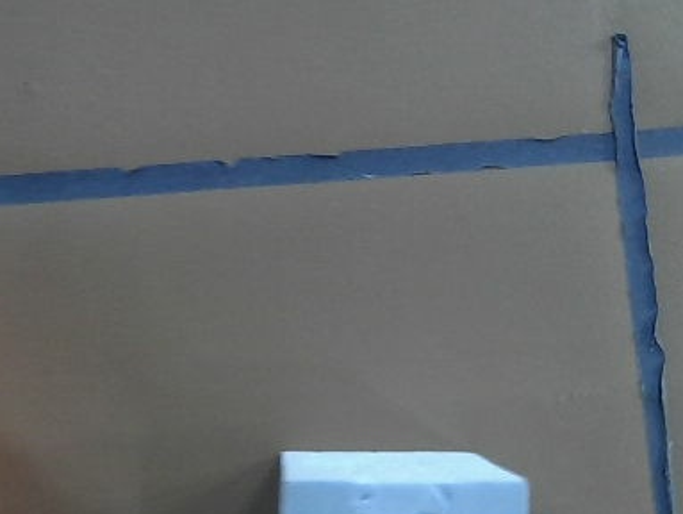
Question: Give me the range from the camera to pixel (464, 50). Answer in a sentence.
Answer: The depth is 28.2 centimetres.

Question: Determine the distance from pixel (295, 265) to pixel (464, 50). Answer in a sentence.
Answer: That's roughly 9.2 centimetres.

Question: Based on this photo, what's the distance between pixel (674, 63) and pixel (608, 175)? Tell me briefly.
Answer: approx 4.7 centimetres

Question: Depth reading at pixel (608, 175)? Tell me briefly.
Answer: Depth: 28.1 centimetres.

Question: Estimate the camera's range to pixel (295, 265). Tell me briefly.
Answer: Around 26.7 centimetres.

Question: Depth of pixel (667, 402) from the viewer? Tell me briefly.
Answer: Somewhere near 27.3 centimetres.

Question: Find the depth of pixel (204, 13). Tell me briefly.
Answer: Approximately 27.5 centimetres.

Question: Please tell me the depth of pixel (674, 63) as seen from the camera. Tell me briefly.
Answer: 28.9 centimetres or so.

